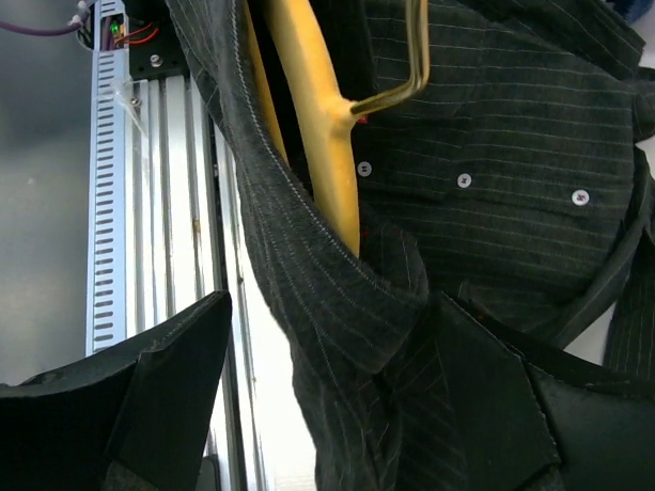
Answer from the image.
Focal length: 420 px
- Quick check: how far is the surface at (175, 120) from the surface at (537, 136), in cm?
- About 37.1 centimeters.
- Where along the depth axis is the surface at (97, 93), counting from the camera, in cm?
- Approximately 49.1 centimeters.
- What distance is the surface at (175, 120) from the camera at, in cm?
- It's roughly 47.2 centimeters from the lens.
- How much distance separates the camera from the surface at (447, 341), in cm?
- About 13.0 centimeters.
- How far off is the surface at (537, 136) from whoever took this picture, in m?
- Approximately 0.317 meters.
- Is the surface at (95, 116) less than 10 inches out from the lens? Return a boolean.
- false
